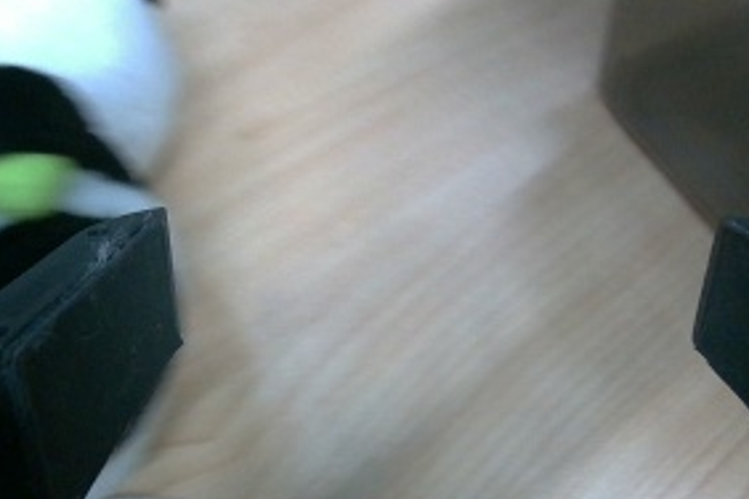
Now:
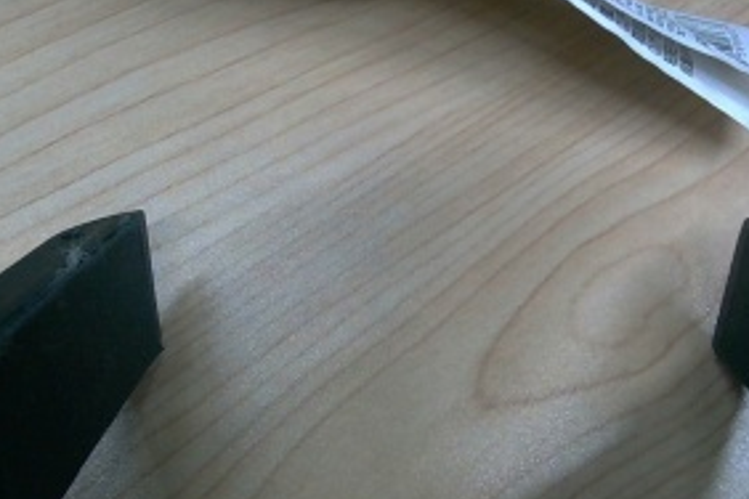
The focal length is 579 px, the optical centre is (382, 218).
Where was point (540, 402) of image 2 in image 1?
out of view
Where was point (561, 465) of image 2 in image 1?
out of view
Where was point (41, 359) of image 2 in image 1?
on the gripper
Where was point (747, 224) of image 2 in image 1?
on the gripper
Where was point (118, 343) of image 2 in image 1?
on the gripper
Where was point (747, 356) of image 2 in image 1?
on the gripper
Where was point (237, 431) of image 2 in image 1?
out of view
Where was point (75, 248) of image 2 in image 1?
on the gripper
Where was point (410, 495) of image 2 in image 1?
out of view
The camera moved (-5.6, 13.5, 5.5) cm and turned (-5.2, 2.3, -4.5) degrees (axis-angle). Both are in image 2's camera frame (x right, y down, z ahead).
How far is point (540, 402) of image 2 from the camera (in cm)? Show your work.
Same point in image 1: out of view, so can't triangulate
Depth: about 9.2 cm
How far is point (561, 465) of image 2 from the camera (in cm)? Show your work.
Same point in image 1: out of view, so can't triangulate
Depth: about 8.8 cm
